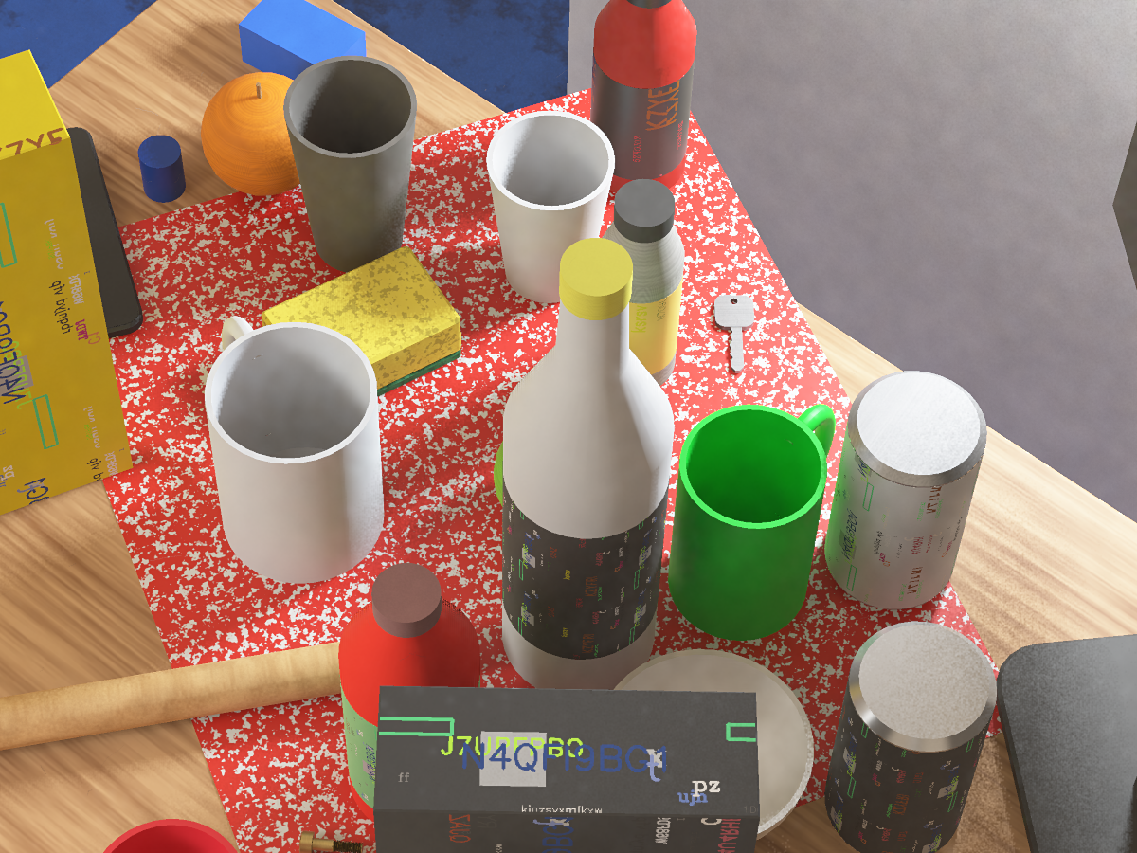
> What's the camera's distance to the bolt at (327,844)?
4.4 feet.
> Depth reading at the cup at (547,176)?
5.0 feet.
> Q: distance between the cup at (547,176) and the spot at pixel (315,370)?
0.6 feet.
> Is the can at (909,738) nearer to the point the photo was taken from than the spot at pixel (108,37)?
Yes.
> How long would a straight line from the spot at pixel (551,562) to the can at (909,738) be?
0.6 feet.
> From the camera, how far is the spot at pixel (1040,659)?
4.6 feet.
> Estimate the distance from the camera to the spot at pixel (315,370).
4.7 feet.
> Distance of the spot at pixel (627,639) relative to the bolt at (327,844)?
0.6 feet.
